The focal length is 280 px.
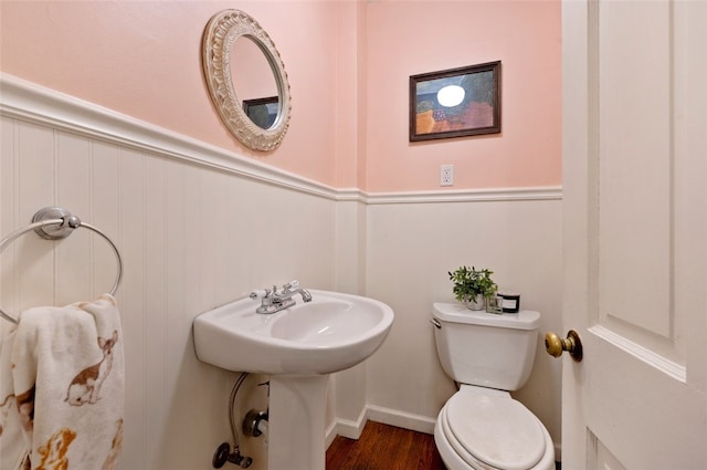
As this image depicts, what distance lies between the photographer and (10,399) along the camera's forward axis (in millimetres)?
392

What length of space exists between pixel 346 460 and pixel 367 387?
14.7 inches

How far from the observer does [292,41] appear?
1.20 metres

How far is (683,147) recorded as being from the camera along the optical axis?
353 millimetres

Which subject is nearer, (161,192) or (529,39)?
(161,192)

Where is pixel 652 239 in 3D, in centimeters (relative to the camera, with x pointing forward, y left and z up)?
(40, -42, -1)

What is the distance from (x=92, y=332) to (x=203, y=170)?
0.46m

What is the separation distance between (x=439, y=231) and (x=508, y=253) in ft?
1.17

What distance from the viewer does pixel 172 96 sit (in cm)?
69

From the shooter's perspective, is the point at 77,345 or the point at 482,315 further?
the point at 482,315

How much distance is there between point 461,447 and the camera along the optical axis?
907mm

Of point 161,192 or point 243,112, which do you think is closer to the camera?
point 161,192

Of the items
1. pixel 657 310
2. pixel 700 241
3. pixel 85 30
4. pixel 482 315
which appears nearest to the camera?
pixel 700 241

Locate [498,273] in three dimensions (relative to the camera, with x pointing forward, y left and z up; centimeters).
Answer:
(145, -74, -20)

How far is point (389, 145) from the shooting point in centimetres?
164

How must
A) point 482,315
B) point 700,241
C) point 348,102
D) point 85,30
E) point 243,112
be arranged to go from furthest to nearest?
point 348,102, point 482,315, point 243,112, point 85,30, point 700,241

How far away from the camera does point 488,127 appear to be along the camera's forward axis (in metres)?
1.47

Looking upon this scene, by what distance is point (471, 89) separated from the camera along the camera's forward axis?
1.50m

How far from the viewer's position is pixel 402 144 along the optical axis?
1.62 m

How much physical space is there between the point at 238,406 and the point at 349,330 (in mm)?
416

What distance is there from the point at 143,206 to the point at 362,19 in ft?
5.35

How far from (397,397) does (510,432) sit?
73 centimetres

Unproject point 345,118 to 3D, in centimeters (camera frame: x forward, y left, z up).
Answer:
(156, 5, 64)
